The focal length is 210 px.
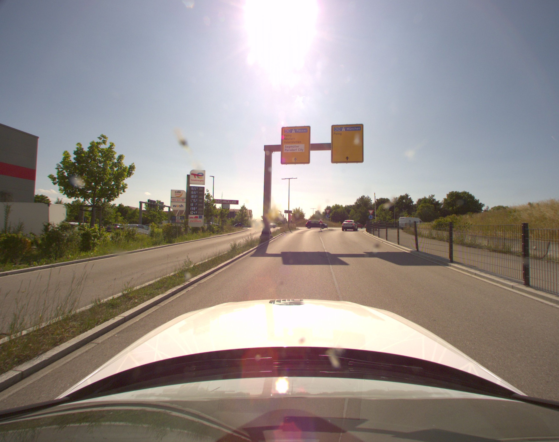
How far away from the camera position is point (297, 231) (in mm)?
28476

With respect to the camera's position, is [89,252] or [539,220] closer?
[89,252]

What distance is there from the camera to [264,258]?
28.0 ft

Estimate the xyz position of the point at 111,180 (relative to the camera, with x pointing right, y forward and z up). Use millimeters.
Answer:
(-8369, 10160, 1899)

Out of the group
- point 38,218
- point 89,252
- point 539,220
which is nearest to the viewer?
point 89,252

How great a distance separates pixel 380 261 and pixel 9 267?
440 inches

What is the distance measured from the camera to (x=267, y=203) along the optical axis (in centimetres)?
1679

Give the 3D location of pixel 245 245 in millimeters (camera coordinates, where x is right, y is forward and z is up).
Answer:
(-2106, 11624, -1414)

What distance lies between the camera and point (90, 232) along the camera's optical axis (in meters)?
8.56

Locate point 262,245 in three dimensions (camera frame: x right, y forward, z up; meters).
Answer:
(-1.30, 13.00, -1.57)

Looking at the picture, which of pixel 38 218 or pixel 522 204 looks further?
pixel 522 204

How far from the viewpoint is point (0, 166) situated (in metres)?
17.0

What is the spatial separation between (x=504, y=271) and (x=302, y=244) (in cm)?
861

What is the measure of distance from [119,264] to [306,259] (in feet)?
21.4

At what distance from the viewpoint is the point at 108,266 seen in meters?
6.68

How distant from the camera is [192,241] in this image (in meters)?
14.0

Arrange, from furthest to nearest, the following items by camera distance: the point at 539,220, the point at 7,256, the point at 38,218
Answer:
1. the point at 539,220
2. the point at 38,218
3. the point at 7,256

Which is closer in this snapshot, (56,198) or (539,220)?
(539,220)

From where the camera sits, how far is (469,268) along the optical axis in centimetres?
599

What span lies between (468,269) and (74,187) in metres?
15.3

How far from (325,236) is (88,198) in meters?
16.0

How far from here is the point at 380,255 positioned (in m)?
8.85

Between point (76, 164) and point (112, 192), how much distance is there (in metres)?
1.77
